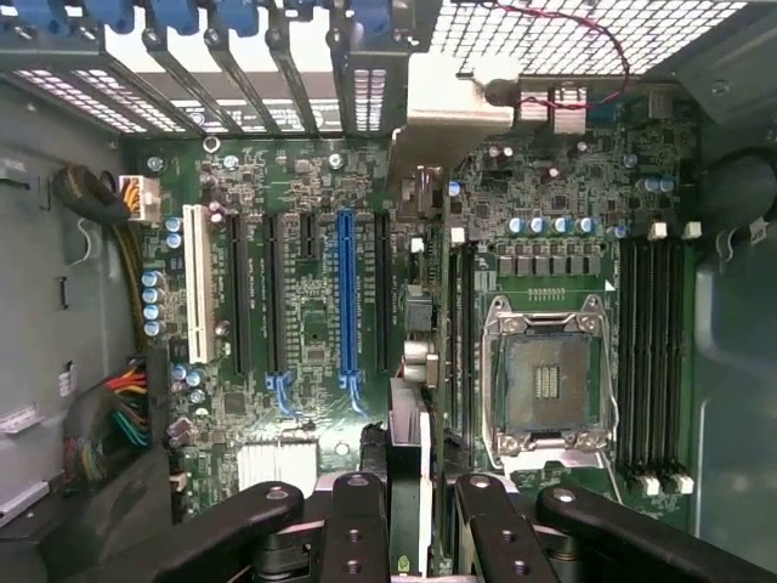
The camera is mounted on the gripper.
will need to grip the CPU socket, how wide is it
(A) 23.4 cm
(B) 16.2 cm
(C) 11.3 cm
(D) 7.8 cm
Answer:
D
